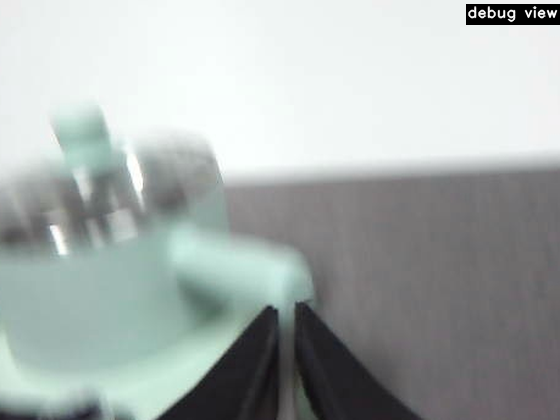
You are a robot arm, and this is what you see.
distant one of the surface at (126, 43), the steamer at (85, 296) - the surface at (126, 43)
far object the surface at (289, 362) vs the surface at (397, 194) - the surface at (397, 194)
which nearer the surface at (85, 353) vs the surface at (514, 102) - the surface at (85, 353)
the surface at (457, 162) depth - 71.6 centimeters
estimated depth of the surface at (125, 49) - 75.6 centimeters
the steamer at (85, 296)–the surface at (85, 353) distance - 3.7 centimeters
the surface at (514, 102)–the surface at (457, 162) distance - 9.9 centimeters
